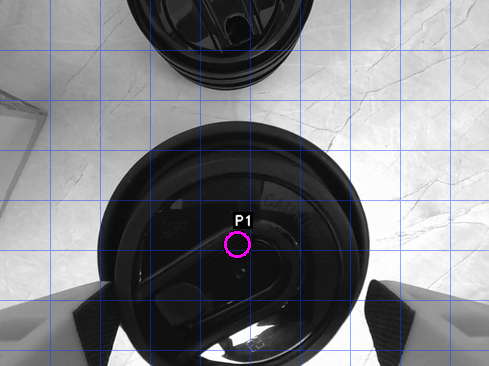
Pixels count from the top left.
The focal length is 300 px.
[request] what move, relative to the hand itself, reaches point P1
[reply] 2mm to the left, 15mm up and 7mm forward
